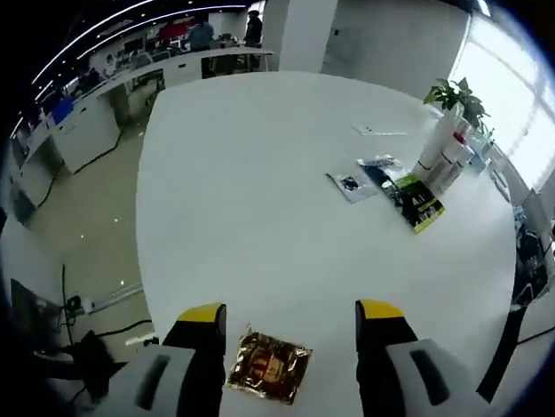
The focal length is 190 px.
Q1. Which one's further back, the spot at pixel (x=259, y=349) or the spot at pixel (x=293, y=165)?
A1. The spot at pixel (x=293, y=165).

Q2. closer one? the spot at pixel (x=388, y=260) / the spot at pixel (x=320, y=367)
A2. The spot at pixel (x=320, y=367).

Q3. Estimate the distance between the camera and the spot at pixel (x=356, y=114).
A3. 44.4 centimetres.

Q4. Where along the depth axis is the spot at pixel (x=215, y=68), counting from the camera?
A4. 219.4 centimetres.

Q5. Checking: how far is the spot at pixel (x=323, y=330) from my camera right now?
A5. 14.3 centimetres.

Q6. How far is the spot at pixel (x=259, y=349) to the spot at pixel (x=215, y=68)?
A6. 324.6 centimetres.

Q7. In the actual world, the spot at pixel (x=320, y=367) is how far from the spot at pixel (x=323, y=330)?
A7. 3.8 centimetres.

